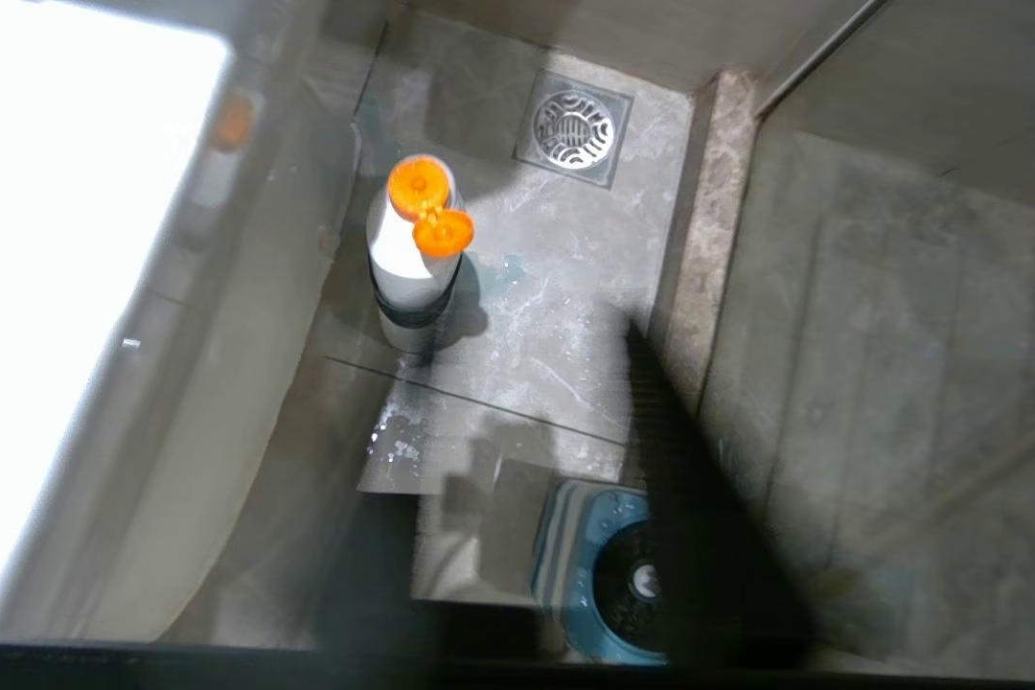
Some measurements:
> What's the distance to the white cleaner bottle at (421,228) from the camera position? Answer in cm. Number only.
30.8
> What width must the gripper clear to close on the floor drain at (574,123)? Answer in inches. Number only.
3.8
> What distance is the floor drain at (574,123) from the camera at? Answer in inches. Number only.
24.2
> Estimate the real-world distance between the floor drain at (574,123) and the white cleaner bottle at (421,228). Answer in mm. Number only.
371
